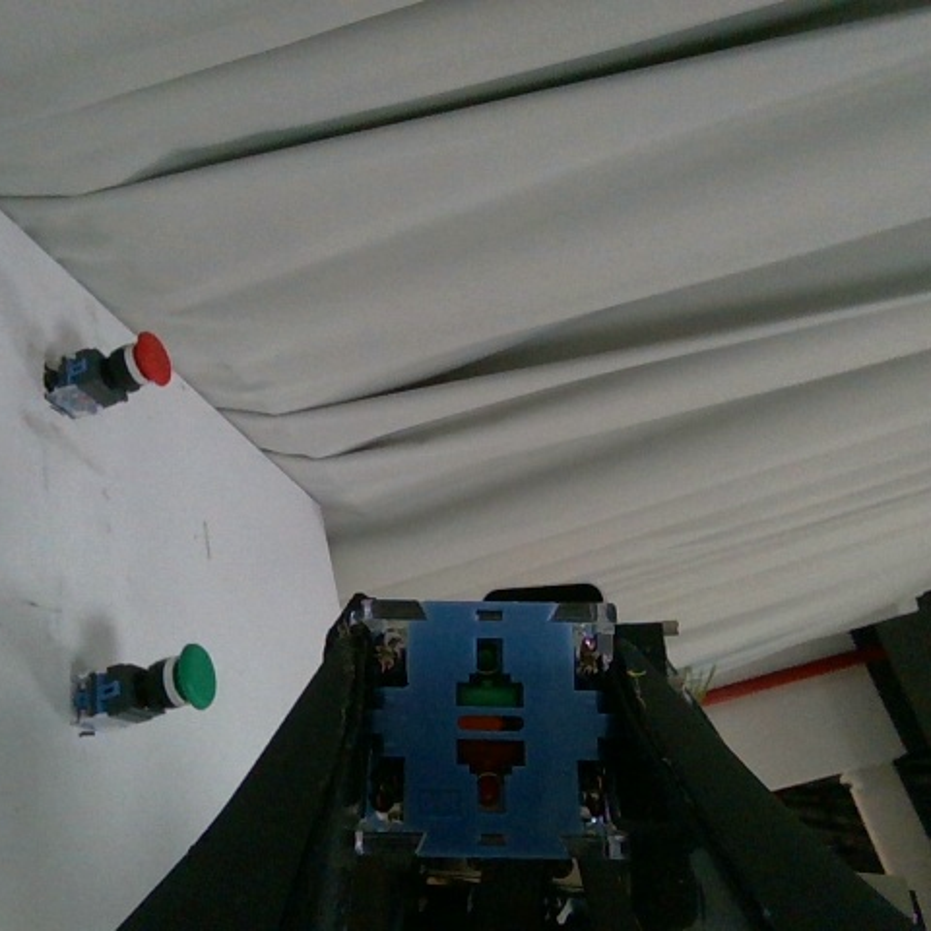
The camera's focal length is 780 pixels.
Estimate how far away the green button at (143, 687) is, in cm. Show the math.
Actual span ≈ 8.3 cm
Opposite edges: (70, 703), (216, 673)
Apparent span = √((216 − 70)² + (703 − 673)²) = 149 px
Distance = focal length × actual span / apparent span = 780 × 8.3 / 149 = 43.4 cm
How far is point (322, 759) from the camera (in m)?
0.07
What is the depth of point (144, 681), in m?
0.43
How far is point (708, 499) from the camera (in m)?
1.12
